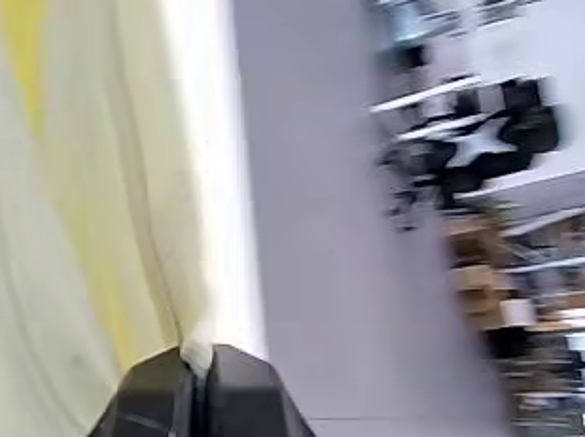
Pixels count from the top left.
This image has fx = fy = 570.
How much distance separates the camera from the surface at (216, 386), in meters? 0.073m.
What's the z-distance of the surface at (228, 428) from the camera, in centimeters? Approximately 6.4cm.
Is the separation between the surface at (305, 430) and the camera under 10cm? Yes
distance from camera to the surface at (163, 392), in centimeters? Looks like 7.0cm.
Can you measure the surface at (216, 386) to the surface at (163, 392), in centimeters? approx 0.7cm
